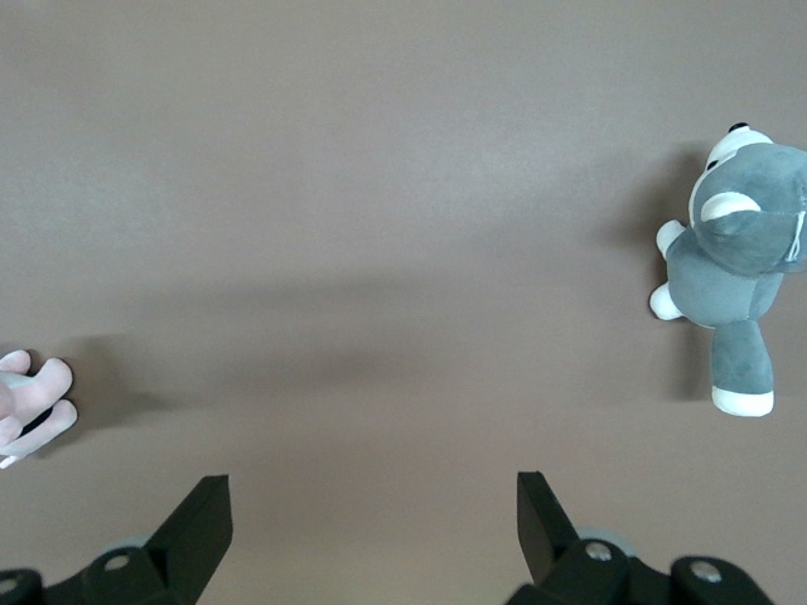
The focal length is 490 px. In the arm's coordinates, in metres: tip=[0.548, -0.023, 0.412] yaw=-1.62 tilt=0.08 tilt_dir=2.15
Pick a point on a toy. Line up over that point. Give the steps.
Toy: at (729, 259)
Going straight down, the gripper lands at: (415, 298)
Error right in the picture ≈ 0.285 m
Error up in the picture ≈ 0.053 m
Picture right, in the arm's axes = (cos(yaw), sin(yaw)) = (cos(-1.62), sin(-1.62)) = (-0.049, -0.999)
Picture up, in the arm's axes = (-sin(yaw), cos(yaw)) = (0.999, -0.049)
Move = error right * picture right + error up * picture up = 0.285 * (-0.049, -0.999) + 0.053 * (0.999, -0.049) = (0.039, -0.287) m
Target = tip + move = (0.548, -0.023) + (0.039, -0.287) = (0.587, -0.310) m
Length of the move = sqrt(0.039^2 + (-0.287)^2) = 0.290 m
Lined up before the move (within 0.02 m)? 0.290 >= 0.02, so no
